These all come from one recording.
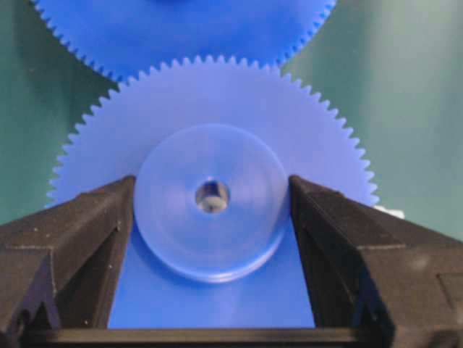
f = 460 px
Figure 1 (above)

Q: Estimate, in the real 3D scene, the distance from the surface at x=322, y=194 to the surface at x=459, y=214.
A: 16.9 cm
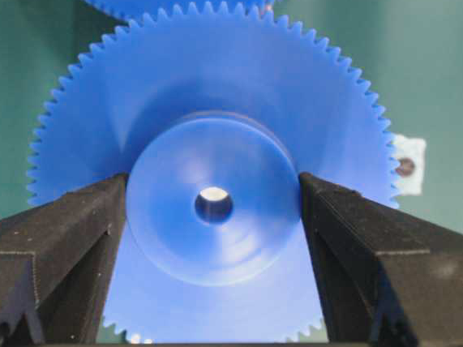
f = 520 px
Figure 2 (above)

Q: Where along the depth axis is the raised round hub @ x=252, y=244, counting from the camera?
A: 16.5 cm
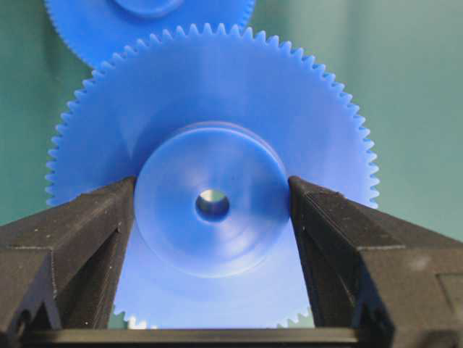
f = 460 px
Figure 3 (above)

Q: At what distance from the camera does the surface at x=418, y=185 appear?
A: 37.0 cm
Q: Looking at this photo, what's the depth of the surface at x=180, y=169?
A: 16.1 cm
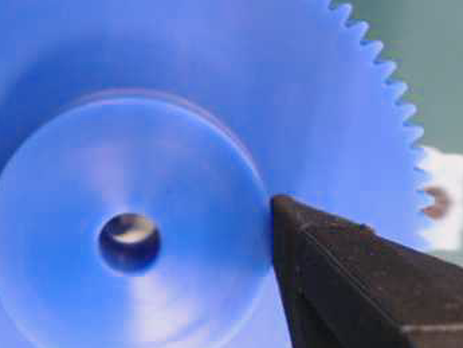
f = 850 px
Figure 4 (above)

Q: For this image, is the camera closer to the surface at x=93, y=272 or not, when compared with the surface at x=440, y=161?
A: Yes
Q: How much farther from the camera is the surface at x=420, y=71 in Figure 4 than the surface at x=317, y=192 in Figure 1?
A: 14.3 cm
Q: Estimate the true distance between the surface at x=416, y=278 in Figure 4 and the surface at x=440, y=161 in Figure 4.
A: 17.9 cm
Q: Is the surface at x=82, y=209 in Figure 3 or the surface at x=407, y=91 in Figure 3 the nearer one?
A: The surface at x=82, y=209 in Figure 3
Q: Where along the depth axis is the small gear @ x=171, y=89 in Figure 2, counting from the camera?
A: 16.6 cm
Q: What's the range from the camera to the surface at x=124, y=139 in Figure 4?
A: 15.3 cm
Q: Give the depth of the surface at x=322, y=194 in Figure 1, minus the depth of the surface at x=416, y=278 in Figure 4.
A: 2.4 cm
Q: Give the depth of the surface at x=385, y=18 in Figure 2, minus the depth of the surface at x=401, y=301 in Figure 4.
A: 16.9 cm
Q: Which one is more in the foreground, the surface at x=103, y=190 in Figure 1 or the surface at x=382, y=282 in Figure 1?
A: The surface at x=382, y=282 in Figure 1
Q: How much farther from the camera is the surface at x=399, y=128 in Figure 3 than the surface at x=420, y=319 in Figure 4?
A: 26.7 cm
